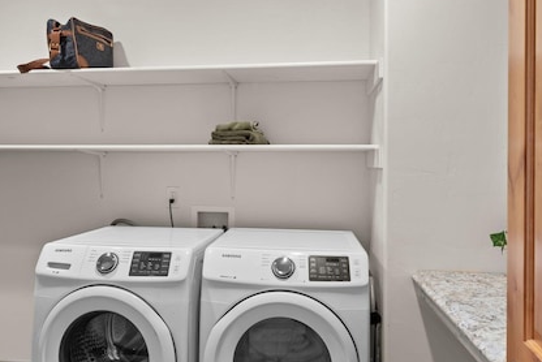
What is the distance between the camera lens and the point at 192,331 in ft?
5.92

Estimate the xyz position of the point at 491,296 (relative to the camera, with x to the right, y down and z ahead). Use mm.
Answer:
(714, 375, 1567)

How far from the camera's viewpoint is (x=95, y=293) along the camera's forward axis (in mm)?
1768

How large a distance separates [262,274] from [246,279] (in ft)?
0.20

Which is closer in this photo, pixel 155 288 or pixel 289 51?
pixel 155 288

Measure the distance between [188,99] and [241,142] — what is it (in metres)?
0.52

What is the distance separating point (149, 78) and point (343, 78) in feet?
3.35

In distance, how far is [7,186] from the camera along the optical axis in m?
2.73

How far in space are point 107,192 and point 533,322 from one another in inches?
92.8

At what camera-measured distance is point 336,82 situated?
254 centimetres

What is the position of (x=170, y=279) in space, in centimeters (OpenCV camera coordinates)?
(-38, 37, 177)

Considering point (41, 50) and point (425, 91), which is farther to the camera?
point (41, 50)

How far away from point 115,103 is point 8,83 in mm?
607

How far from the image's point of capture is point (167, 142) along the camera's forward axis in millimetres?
2627

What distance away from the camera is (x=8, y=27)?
8.92 feet

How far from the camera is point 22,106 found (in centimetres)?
271

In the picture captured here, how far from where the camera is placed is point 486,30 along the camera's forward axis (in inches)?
72.1

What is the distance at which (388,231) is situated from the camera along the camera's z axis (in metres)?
1.90

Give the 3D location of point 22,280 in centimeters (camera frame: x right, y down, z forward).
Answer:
(-148, 59, 273)

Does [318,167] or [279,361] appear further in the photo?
[318,167]

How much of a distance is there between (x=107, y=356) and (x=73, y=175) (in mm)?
1201
